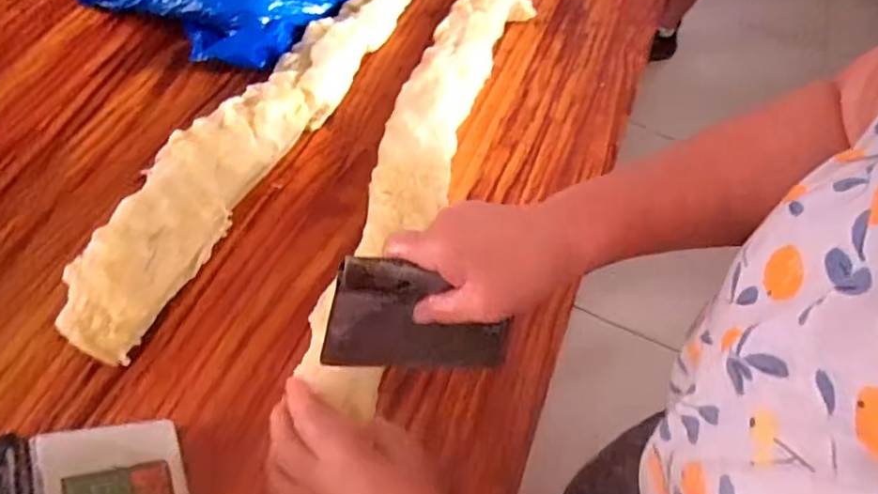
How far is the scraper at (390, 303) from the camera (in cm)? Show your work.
Opposite edges: (327, 319), (510, 323)
Actual size ≈ 12.7 cm
Apparent size = √((510 - 327)² + (323 - 319)²) = 183 px
Focal length ≈ 610 px
Depth = focal length · actual size / apparent size = 610 · 12.7 / 183 = 42.3 cm
